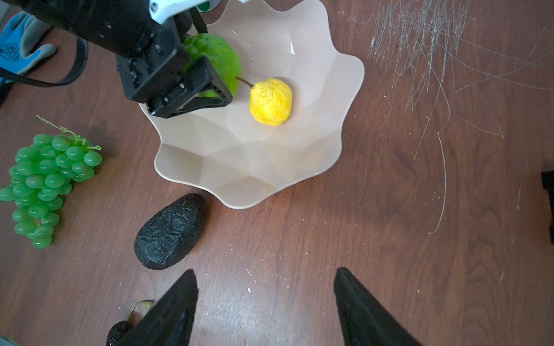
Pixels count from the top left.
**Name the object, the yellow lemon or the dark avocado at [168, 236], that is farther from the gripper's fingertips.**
The yellow lemon

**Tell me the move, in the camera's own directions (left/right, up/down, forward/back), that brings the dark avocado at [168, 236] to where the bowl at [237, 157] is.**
Right 67 mm, up 80 mm, forward 45 mm

